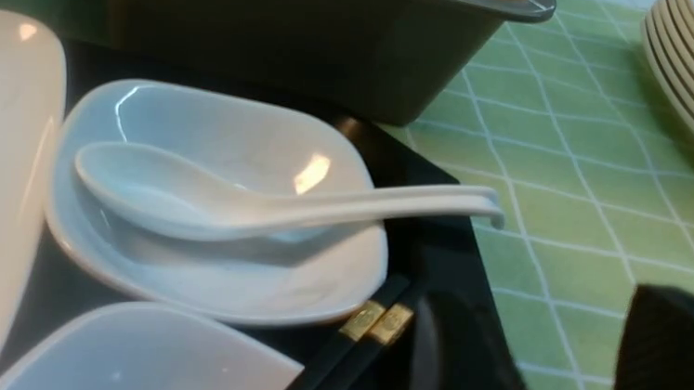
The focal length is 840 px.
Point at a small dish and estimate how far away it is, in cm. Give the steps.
Pixel: (145, 379)
Endpoints: (1, 376), (294, 376)
Span in pixels = 294 − 1 = 293 px
True span ≈ 8.5 cm
Depth = focal length × true span / span in pixels = 840 × 8.5 / 293 = 24.4 cm
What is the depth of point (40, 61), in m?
0.359
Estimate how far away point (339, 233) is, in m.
0.319
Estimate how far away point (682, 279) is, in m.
0.394
